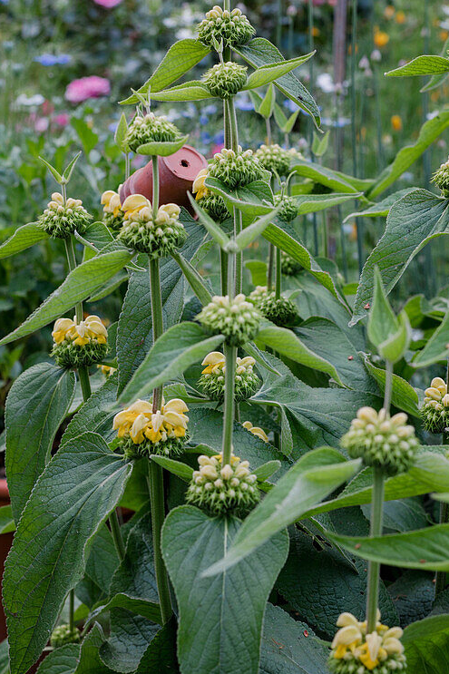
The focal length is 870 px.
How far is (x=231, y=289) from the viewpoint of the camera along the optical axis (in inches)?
27.8

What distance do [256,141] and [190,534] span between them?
1.47 metres

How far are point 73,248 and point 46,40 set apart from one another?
317 centimetres

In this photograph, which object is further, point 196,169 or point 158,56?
point 158,56

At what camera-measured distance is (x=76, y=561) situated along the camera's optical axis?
30.5 inches

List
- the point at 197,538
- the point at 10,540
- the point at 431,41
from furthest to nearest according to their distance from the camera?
1. the point at 431,41
2. the point at 10,540
3. the point at 197,538

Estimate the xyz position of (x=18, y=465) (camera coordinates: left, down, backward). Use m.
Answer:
(0.21, 0.13, -0.88)

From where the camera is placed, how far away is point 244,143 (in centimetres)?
210

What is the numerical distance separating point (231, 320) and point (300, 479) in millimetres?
144

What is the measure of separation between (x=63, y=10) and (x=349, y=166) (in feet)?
3.47

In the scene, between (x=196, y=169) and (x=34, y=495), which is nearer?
(x=34, y=495)

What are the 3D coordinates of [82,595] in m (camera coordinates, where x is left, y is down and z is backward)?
(0.19, 0.34, -1.12)

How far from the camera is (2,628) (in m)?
1.55

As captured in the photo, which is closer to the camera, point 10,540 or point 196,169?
point 196,169

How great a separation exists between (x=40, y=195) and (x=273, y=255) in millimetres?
855

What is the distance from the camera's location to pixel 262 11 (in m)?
3.59

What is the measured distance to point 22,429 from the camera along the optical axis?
0.89 meters

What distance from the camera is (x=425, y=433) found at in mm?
1122

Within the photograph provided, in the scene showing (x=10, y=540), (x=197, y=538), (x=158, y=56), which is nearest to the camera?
(x=197, y=538)

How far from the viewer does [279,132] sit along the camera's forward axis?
2.52 m

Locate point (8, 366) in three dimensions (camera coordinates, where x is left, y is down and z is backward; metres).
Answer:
(0.38, 0.05, -1.53)

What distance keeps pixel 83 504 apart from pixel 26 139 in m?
1.23

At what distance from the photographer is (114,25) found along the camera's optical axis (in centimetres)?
380
